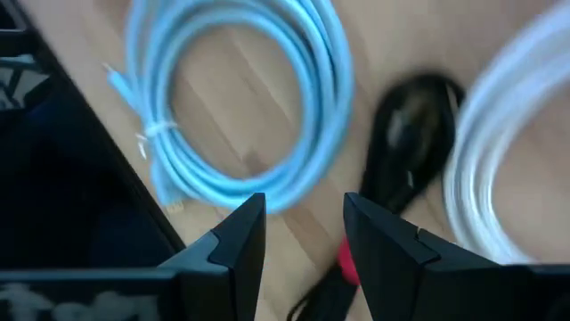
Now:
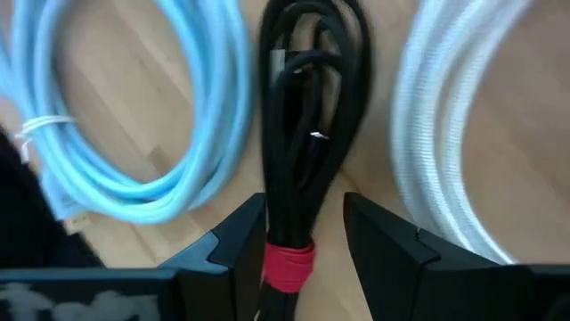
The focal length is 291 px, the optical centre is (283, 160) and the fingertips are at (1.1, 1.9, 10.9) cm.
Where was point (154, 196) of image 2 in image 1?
[250, 191]
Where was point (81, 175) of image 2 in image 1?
[188, 170]
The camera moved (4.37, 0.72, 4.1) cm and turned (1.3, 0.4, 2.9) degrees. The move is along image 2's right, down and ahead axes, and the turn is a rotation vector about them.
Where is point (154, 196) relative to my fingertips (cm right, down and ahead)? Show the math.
Same point in image 1: (250, 191)
Lens distortion: small
With the camera's turn undone = (250, 191) rotated by (-1.3, -0.4, -2.9) degrees = (250, 199)
Shift in x = 250 − 154 = 96 px
Pixels from centre = 250 − 283 = -33 px
Depth = (focal length × move right − pixels from centre × move ahead) ÷ shift = (291 × 4.37 − (-33) × 4.1) ÷ 96 = (1271.67 − (-135.3)) ÷ 96 = 1406.97 ÷ 96 = 14.7 cm
Right of the camera = (x − centre x) × depth ÷ focal length = (154 − 283) × 14.7 ÷ 291 = -6.5 cm
Down from the camera = (y − centre y) × depth ÷ focal length = (196 − 160) × 14.7 ÷ 291 = 1.8 cm
From the fingertips = (right, down, depth) − fingertips = (-6.5, 1.8, 14.7) − (1.1, 1.9, 10.9) = (-7.6, -0.1, 3.8) cm
Would the fingertips close on that exact spot? no
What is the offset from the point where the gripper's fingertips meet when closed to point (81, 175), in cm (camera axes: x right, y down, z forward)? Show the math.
Same point in image 1: (188, 170)
Lens distortion: small
With the camera's turn undone = (188, 170) rotated by (-1.3, -0.4, -2.9) degrees = (186, 182)
Shift in x = 186 − 81 = 105 px
Pixels from centre = 186 − 283 = -97 px
Depth = (focal length × move right − pixels from centre × move ahead) ÷ shift = (291 × 4.37 − (-97) × 4.1) ÷ 105 = (1271.67 − (-397.7)) ÷ 105 = 1669.37 ÷ 105 = 15.9 cm
Right of the camera ≈ -11.2 cm
Down from the camera ≈ 0.8 cm
From the fingertips = (right, down, depth) − fingertips = (-11.2, 0.8, 15.9) − (1.1, 1.9, 10.9) = (-12.3, -1.1, 5.0) cm
Would the fingertips close on that exact spot? no
